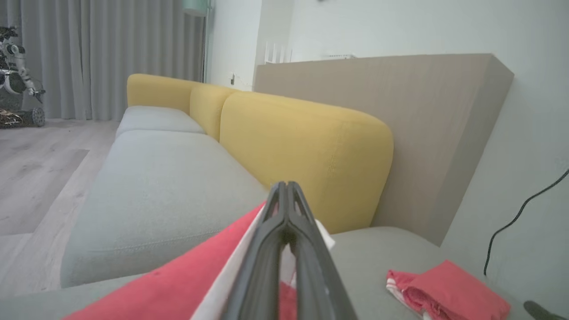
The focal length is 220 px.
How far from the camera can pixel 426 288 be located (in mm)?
354

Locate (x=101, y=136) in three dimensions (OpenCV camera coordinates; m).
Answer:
(-1.923, -0.353, 2.221)

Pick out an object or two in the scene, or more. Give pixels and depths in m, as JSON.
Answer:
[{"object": "yellow backrest", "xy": [307, 151], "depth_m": 0.688}]

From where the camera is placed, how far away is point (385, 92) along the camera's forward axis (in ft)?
2.628

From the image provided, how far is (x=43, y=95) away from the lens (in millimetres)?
2420

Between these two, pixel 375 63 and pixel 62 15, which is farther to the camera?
pixel 62 15

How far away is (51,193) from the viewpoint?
3.700 ft

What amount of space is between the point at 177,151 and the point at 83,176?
0.918 meters

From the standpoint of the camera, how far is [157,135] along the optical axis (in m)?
1.195

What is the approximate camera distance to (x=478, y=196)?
768mm

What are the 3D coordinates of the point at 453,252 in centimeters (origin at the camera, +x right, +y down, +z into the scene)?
(66.4, 32.6, 83.3)

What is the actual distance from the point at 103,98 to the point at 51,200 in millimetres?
2343

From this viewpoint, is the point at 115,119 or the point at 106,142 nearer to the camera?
the point at 106,142

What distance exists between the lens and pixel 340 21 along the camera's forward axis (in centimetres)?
131.6

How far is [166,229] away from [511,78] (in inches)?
43.97

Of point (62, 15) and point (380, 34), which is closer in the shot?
point (380, 34)

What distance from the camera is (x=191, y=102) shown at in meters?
2.321

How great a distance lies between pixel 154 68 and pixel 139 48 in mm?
282
